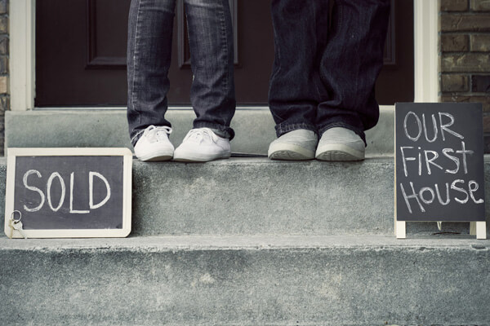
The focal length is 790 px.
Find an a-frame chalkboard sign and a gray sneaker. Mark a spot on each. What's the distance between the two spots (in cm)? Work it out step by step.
A-frame chalkboard sign: pixel (438, 165), depth ~ 183.2 cm
Gray sneaker: pixel (294, 146), depth ~ 189.2 cm
Offset across the image ~ 33.5 cm
Depth offset = 189.2 - 183.2 = 6.0 cm
Distance = sqrt(offset across the image**2 + depth offset**2) = sqrt(33.5**2 + 6.0**2) = 34.0 cm
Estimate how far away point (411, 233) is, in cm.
189.3
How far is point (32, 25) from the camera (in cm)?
242.6
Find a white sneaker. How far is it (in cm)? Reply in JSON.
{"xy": [202, 147], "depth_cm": 190.5}
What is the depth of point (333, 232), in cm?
189.1
